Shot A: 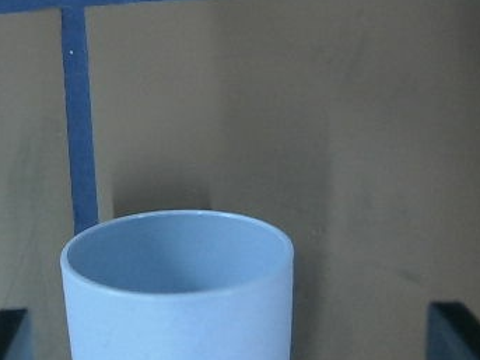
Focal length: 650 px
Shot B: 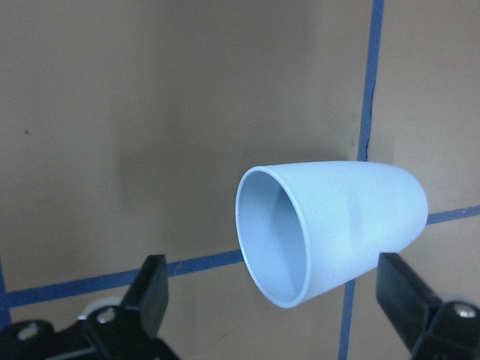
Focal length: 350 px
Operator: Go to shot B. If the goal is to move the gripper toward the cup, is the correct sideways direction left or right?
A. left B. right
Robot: B
